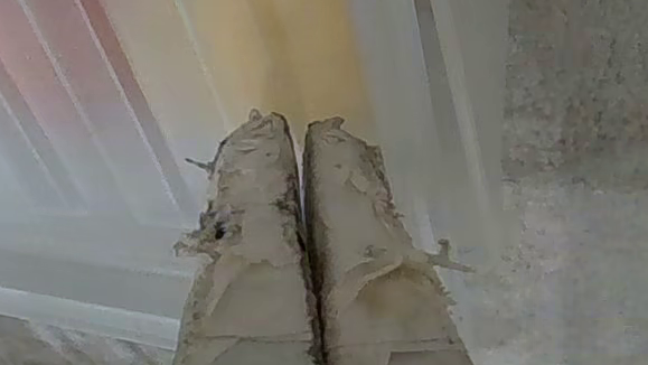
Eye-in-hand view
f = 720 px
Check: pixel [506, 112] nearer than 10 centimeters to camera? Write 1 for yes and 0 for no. 0
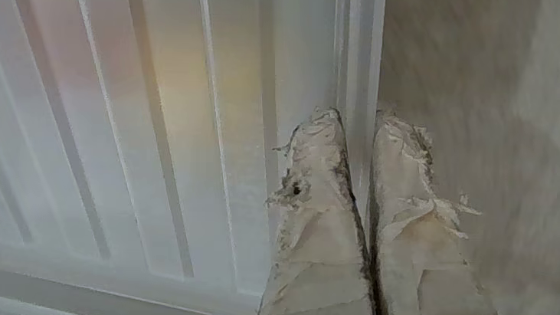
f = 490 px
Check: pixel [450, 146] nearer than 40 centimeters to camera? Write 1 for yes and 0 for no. 1
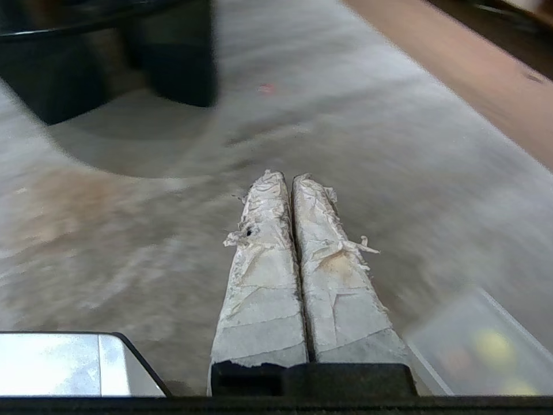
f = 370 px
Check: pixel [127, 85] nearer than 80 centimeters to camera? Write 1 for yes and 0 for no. 0
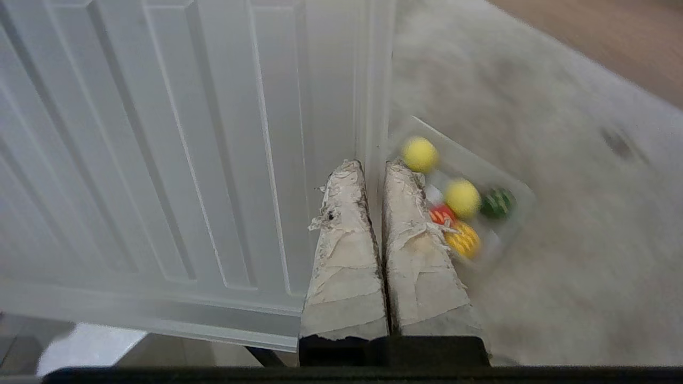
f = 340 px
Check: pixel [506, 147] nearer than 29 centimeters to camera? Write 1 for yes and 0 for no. 0
